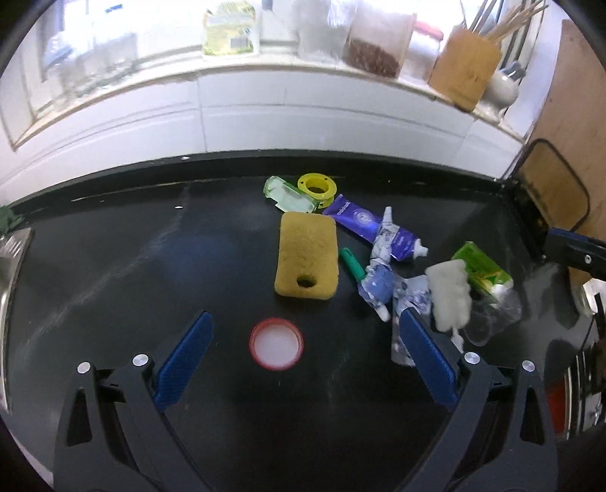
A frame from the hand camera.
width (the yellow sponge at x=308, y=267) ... 5.9 cm
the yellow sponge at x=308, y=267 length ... 8.6 cm
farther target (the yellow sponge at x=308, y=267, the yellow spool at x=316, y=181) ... The yellow spool
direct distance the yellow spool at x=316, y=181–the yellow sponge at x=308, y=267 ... 15.3 cm
